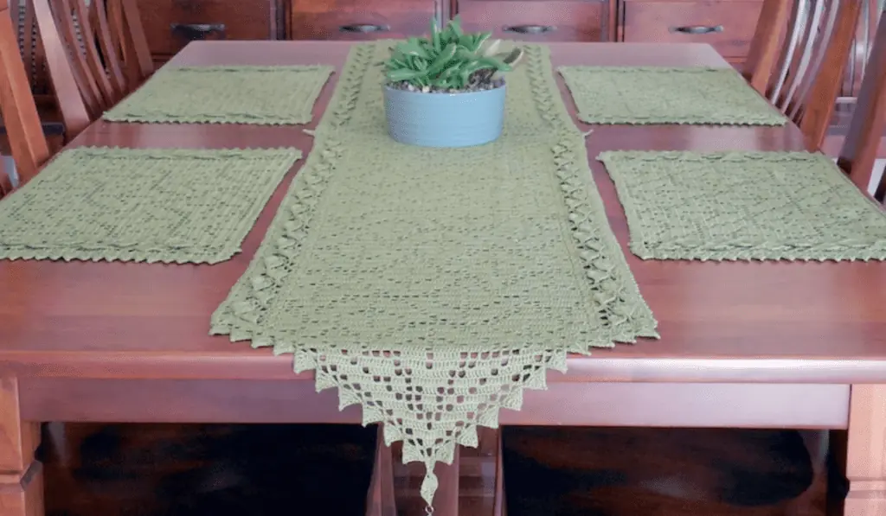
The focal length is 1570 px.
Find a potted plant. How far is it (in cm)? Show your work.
Location: (447, 87)
Edge pixels: (388, 121), (518, 48)
Span in pixels = √((518 - 388)² + (121 - 48)²) = 149 px
Physical span ≈ 22.0 cm
Depth = focal length × physical span / span in pixels = 1570 × 22.0 / 149 = 231.8 cm
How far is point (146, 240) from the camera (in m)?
1.988
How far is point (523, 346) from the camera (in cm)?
171.4
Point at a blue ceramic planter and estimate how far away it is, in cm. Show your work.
Location: (445, 117)
Edge pixels: (388, 117), (503, 117)
Span in pixels = 503 - 388 = 115 px
Physical span ≈ 17.1 cm
Depth = focal length × physical span / span in pixels = 1570 × 17.1 / 115 = 233.5 cm
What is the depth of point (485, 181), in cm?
219.0
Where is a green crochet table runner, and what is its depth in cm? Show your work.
Location: (438, 264)
Edge pixels: (211, 332), (604, 215)
Span in pixels = √((604 - 211)² + (332 - 215)²) = 410 px
Physical span ≈ 49.1 cm
Depth = focal length × physical span / span in pixels = 1570 × 49.1 / 410 = 188.0 cm
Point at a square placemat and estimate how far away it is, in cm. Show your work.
Location: (226, 96)
Edge pixels: (105, 113), (322, 88)
Span in pixels = √((322 - 105)² + (113 - 88)²) = 218 px
Physical span ≈ 36.7 cm
Depth = focal length × physical span / span in pixels = 1570 × 36.7 / 218 = 264.3 cm
